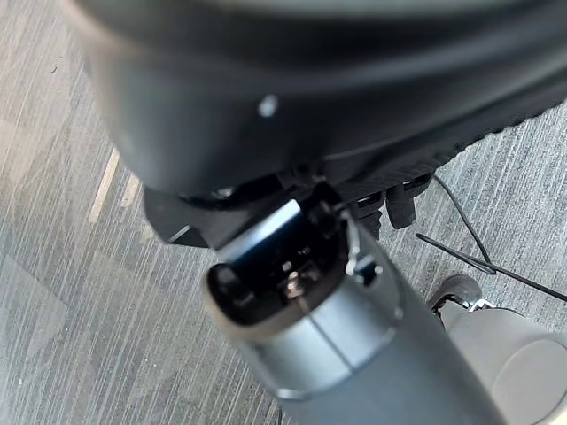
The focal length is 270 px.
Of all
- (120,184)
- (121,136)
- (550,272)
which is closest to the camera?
(121,136)

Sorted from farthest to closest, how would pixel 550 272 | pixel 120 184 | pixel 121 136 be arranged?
pixel 120 184 > pixel 550 272 > pixel 121 136

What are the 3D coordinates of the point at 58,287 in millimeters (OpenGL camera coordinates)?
(-597, -174, -705)

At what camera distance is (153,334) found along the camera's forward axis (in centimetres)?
63.1

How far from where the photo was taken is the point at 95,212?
2.206 ft

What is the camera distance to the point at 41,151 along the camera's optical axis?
2.345 feet

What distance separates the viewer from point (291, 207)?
0.239 ft

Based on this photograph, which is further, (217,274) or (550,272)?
(550,272)

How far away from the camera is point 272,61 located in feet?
0.15

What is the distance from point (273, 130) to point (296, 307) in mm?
42

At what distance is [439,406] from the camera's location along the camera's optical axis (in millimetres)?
63

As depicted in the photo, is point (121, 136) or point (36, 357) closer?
point (121, 136)

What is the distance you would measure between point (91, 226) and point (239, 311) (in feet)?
2.51

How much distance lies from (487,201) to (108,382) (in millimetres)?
945

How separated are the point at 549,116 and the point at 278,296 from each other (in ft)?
2.17

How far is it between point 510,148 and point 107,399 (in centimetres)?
105.4

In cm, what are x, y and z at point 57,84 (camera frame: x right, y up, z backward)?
(-59.7, 36.2, -69.9)

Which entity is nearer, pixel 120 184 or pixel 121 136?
pixel 121 136

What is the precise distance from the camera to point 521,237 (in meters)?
0.49

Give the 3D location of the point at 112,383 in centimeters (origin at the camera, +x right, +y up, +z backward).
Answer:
(-42.4, -40.4, -66.2)

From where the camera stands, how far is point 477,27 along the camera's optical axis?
0.141ft

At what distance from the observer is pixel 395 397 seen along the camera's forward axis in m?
0.06

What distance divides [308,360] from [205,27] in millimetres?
70
